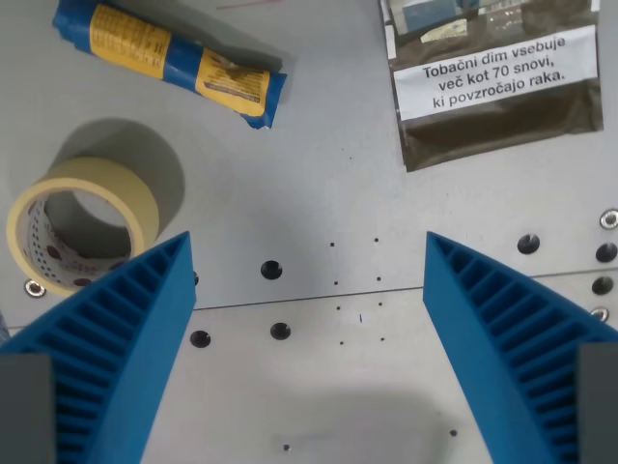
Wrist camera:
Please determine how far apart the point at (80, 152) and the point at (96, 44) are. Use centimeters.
Straight line: 9.2cm.

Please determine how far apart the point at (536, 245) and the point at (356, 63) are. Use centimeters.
Straight line: 20.8cm.

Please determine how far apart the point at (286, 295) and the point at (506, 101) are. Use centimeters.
Straight line: 22.9cm.

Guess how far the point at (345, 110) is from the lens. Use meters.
Estimated at 0.428m.

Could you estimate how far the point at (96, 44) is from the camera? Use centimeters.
Close to 37.9cm.

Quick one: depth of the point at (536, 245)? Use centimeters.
It's 47.6cm away.

